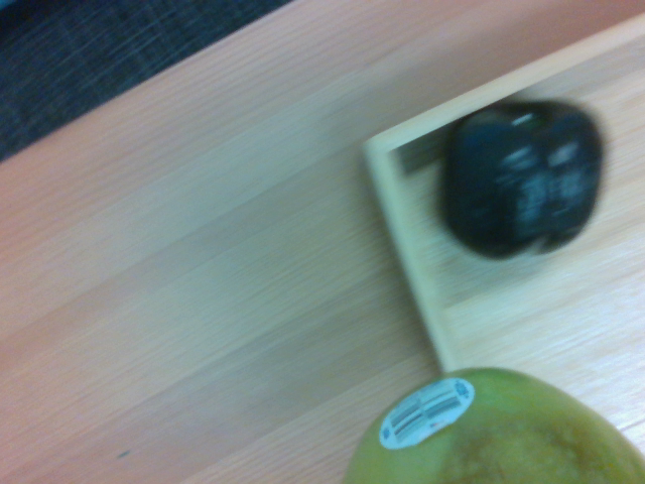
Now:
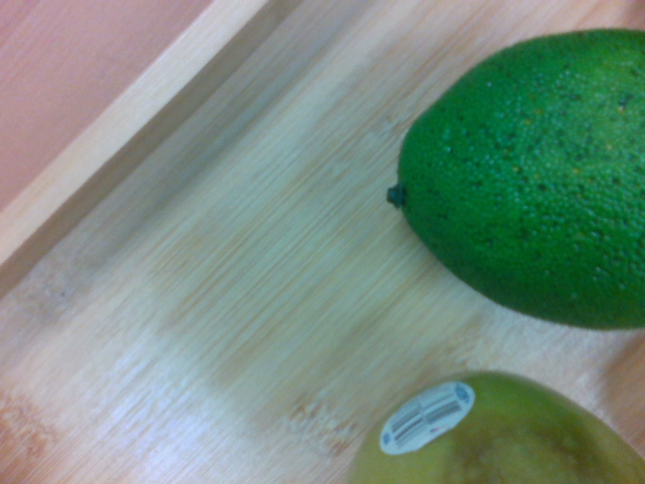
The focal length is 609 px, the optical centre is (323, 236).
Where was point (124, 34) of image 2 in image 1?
out of view
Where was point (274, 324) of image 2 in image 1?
out of view
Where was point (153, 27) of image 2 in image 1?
out of view
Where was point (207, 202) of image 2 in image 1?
out of view
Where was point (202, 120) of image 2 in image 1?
out of view
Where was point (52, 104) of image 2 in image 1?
out of view
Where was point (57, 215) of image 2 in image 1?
out of view
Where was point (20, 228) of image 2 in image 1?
out of view
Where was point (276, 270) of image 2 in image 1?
out of view
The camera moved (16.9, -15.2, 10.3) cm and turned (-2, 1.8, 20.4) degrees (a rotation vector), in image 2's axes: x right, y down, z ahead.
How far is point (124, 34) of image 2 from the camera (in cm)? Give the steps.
In image 1: out of view, so can't triangulate
Depth by eye ≈ 14.9 cm
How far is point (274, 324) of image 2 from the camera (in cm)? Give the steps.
In image 1: out of view, so can't triangulate
Depth by eye ≈ 15.2 cm
